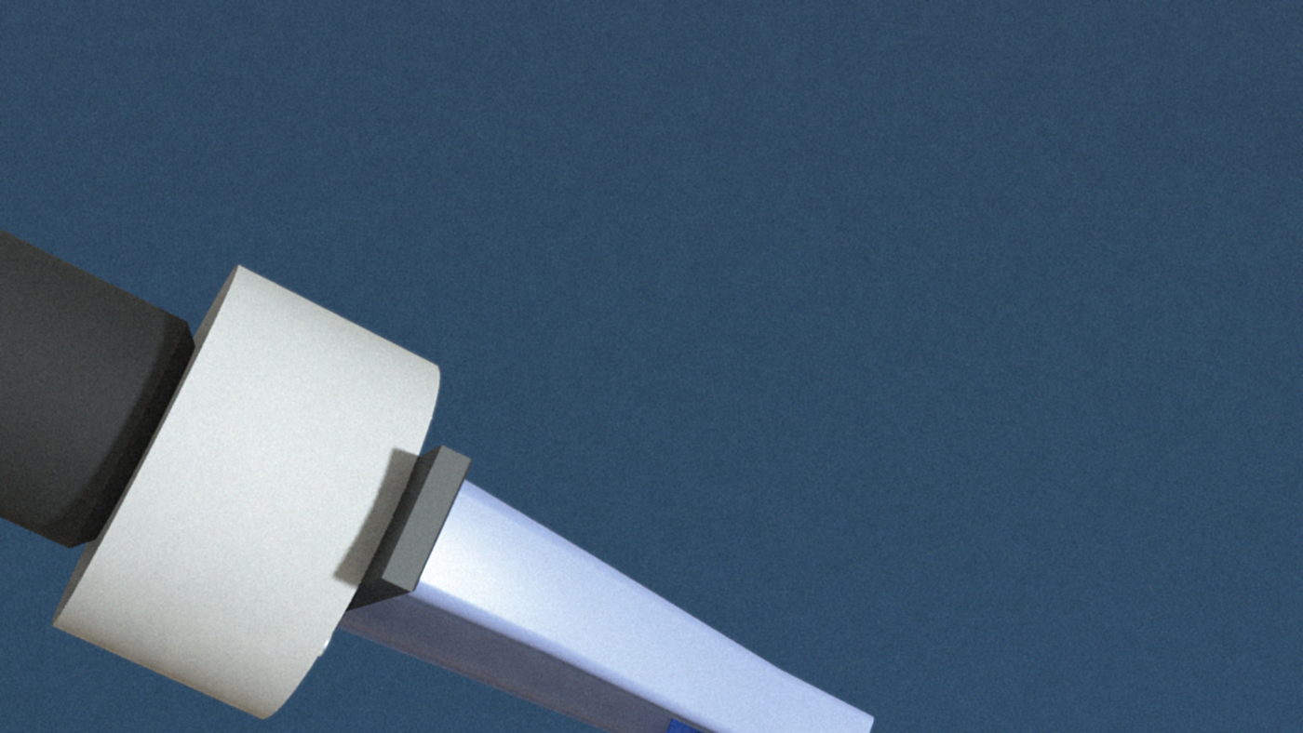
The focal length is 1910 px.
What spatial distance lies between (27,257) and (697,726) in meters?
0.133

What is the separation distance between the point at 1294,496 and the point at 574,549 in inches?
86.65

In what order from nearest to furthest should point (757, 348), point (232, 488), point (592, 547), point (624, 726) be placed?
point (232, 488) < point (624, 726) < point (592, 547) < point (757, 348)

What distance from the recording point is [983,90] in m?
3.617

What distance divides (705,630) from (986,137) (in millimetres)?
3173

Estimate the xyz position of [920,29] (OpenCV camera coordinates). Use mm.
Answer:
(554, -694, 3936)

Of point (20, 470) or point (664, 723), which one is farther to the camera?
point (664, 723)

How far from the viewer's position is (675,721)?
1.193ft

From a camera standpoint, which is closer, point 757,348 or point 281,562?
point 281,562

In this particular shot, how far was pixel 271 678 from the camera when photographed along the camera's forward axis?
0.304 metres

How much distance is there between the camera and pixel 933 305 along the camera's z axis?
2806 mm

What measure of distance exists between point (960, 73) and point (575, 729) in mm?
2102

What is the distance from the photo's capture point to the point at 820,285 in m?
2.862

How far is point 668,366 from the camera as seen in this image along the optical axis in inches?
103.45

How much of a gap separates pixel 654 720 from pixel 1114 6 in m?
3.941

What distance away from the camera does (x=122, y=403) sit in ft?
0.985

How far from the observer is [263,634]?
299 millimetres

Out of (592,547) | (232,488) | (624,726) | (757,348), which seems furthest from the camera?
(757,348)

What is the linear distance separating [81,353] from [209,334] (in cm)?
2.1

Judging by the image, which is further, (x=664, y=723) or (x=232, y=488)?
(x=664, y=723)

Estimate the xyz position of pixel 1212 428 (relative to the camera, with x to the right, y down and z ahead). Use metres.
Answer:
(0.732, 0.081, 2.499)

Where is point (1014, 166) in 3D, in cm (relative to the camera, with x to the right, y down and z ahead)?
(62.2, -34.4, 328.7)

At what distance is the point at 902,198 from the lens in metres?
3.156
